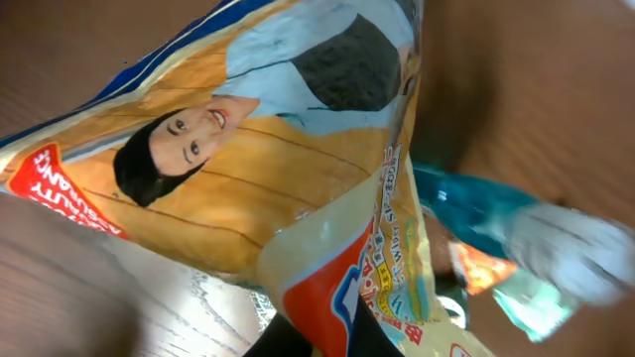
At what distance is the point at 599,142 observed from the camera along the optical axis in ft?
1.06

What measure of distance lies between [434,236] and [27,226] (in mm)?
343

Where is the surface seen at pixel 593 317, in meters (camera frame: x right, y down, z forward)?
(0.307, 0.156, 0.358)

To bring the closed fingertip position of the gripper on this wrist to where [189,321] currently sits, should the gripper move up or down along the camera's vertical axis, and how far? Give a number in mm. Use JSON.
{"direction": "down", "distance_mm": 92}

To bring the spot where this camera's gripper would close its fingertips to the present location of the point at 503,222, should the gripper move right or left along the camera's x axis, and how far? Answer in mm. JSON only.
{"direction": "right", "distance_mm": 93}

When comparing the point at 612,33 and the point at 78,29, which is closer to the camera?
the point at 78,29

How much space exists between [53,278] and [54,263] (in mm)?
13

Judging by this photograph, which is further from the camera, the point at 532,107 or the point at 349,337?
the point at 532,107

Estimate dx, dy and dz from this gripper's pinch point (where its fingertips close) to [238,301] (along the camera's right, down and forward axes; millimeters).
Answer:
(-72, 76, 191)

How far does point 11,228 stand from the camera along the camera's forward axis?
246mm

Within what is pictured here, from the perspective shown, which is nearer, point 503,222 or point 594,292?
point 594,292

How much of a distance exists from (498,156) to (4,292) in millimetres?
437

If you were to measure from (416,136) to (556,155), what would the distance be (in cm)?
15.2

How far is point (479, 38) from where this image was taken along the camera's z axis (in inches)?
11.21

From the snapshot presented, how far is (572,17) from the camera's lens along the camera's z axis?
0.974 ft

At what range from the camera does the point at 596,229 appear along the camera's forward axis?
132 millimetres

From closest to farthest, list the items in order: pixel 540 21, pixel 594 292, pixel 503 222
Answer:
1. pixel 594 292
2. pixel 503 222
3. pixel 540 21

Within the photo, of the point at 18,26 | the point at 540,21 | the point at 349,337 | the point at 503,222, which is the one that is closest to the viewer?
the point at 349,337

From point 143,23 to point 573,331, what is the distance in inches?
20.47

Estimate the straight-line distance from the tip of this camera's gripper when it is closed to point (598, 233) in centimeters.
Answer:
12.1

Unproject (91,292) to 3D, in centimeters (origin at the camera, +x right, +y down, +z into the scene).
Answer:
(-18.9, 9.4, 26.3)

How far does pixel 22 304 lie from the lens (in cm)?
25.5

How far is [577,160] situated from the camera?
1.057 feet

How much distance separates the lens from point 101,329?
0.883 ft

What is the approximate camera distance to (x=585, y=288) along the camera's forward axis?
13.0 cm

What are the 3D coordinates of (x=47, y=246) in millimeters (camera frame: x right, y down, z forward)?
(-216, 53, 252)

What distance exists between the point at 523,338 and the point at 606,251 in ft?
0.93
